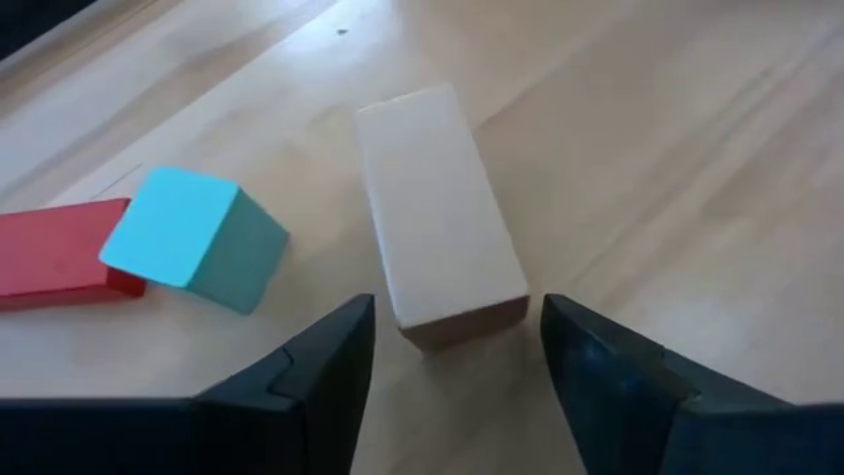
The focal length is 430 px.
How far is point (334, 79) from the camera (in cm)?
16.3
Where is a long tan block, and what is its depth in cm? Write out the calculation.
Pixel: (438, 213)
Endpoints: (376, 235), (495, 200)
Span in the image = √((495 - 376)² + (235 - 200)²) = 124 px
Real span ≈ 2.9 cm
Depth = focal length × real span / span in the image = 430 × 2.9 / 124 = 10.1 cm
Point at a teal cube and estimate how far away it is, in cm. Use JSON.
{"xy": [195, 238], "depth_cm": 10.8}
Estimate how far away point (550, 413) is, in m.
0.11
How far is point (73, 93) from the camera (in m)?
0.18
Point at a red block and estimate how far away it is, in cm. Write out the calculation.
Pixel: (53, 248)
Endpoints: (61, 205), (74, 304)
Span in the image = √((74 - 61)² + (304 - 205)²) = 100 px
Real span ≈ 3.2 cm
Depth = focal length × real span / span in the image = 430 × 3.2 / 100 = 13.8 cm
